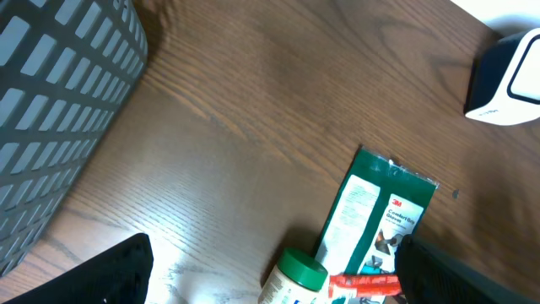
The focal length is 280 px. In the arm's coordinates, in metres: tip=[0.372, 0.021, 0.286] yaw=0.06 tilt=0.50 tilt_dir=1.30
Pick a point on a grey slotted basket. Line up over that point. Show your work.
Grey slotted basket: at (73, 46)
Going straight down, the gripper lands at: (234, 179)
Error right in the picture ≈ -0.119 m
Error up in the picture ≈ 0.107 m
Picture right, in the arm's axes = (cos(yaw), sin(yaw)) = (cos(0.06), sin(0.06)) = (0.998, 0.060)
Picture up, in the arm's axes = (-sin(yaw), cos(yaw)) = (-0.060, 0.998)
Move = error right · picture right + error up · picture up = -0.119 · (0.998, 0.060) + 0.107 · (-0.060, 0.998) = (-0.125, 0.100) m
Target = tip + move = (0.372, 0.021) + (-0.125, 0.100) = (0.247, 0.121) m
Distance to move = √((-0.125)² + 0.100²) = 0.160 m
Lined up before the move (within 0.02 m)? 0.160 ≥ 0.02, so no
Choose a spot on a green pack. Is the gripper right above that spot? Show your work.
Green pack: at (385, 194)
Going straight down, the gripper lands at: (234, 179)
Error right in the picture ≈ 0.224 m
Error up in the picture ≈ -0.022 m
Picture right, in the arm's axes = (cos(yaw), sin(yaw)) = (cos(0.06), sin(0.06)) = (0.998, 0.060)
Picture up, in the arm's axes = (-sin(yaw), cos(yaw)) = (-0.060, 0.998)
Move = error right · picture right + error up · picture up = 0.224 · (0.998, 0.060) + (-0.022) · (-0.060, 0.998) = (0.225, -0.009) m
Target = tip + move = (0.372, 0.021) + (0.225, -0.009) = (0.597, 0.012) m
Distance to move = √(0.225² + (-0.009)²) = 0.225 m
Lined up (within 0.02 m)? 0.225 ≥ 0.02, so no
